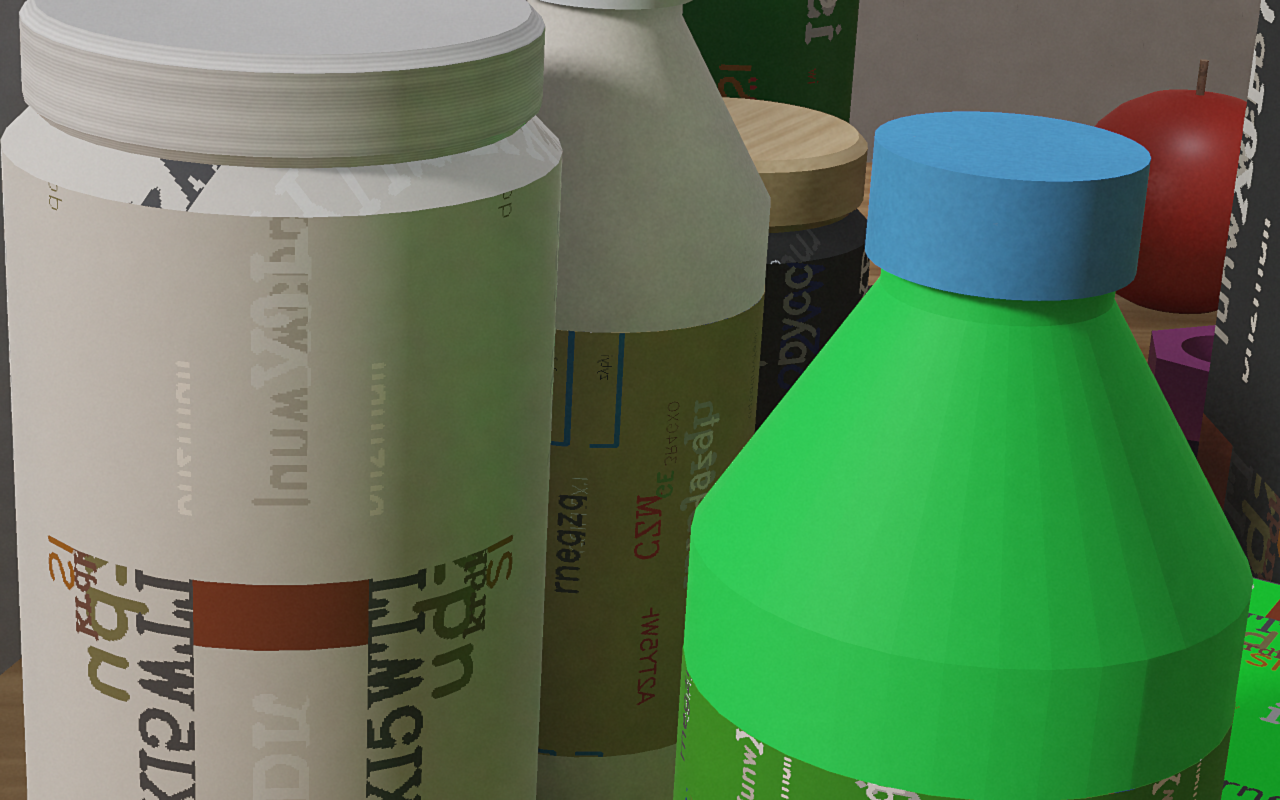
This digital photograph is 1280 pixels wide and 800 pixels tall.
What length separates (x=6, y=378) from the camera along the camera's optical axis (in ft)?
1.50

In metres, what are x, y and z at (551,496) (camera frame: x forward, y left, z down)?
(0.407, 0.015, 0.016)

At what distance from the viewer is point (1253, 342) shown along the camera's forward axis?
45.2 centimetres

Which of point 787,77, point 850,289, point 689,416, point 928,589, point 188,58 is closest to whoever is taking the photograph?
point 928,589

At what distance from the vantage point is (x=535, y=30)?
33.7cm

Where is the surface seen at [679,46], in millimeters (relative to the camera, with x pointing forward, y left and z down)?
(403, -7, -58)

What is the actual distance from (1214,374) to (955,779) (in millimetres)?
233

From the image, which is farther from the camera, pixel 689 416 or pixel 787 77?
pixel 787 77

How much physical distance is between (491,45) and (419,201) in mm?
24

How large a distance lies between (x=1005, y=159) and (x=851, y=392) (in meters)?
0.03

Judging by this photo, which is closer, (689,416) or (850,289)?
(689,416)

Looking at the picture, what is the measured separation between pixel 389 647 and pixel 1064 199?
128mm

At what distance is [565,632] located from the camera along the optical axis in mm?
415

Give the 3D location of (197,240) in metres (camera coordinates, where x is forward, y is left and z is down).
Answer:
(0.313, 0.057, -0.020)

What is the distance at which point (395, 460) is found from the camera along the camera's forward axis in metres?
0.33

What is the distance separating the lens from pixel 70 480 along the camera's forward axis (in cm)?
33.4

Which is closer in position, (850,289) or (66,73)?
(66,73)

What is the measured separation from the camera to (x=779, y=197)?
1.585ft

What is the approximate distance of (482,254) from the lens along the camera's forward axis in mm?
327

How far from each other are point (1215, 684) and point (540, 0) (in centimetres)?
18.3

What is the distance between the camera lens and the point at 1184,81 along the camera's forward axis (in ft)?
13.12

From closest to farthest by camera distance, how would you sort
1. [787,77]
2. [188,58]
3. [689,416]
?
[188,58]
[689,416]
[787,77]

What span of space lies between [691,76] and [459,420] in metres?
0.10
